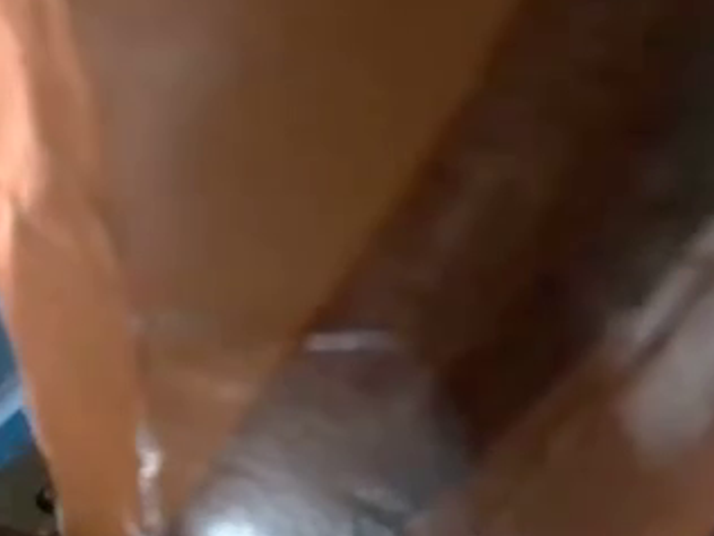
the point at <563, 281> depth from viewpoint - 58 mm
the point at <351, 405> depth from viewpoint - 61 mm
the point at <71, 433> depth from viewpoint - 61 mm
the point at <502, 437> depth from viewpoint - 64 mm
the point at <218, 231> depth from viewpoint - 55 mm
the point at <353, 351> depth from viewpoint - 59 mm
